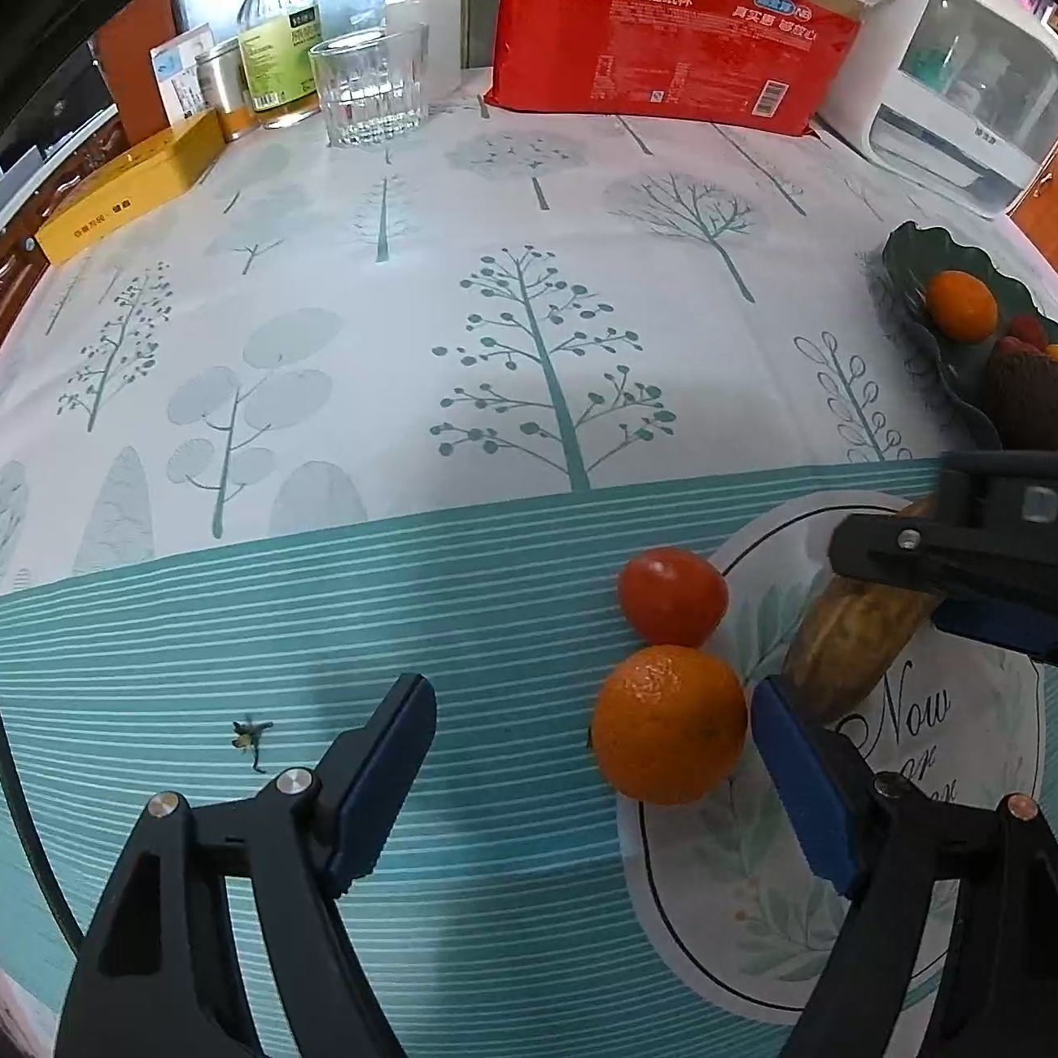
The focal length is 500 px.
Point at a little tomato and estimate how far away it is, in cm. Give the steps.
Position in the image: (673, 596)
Edge pixels: (618, 593), (728, 600)
Apparent size = √((728 - 618)² + (600 - 593)²) = 110 px
Actual size ≈ 3.0 cm
Depth = focal length · actual size / apparent size = 500 · 3.0 / 110 = 13.6 cm
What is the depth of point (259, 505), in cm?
14.4
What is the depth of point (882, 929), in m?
0.04
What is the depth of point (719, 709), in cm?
10.8
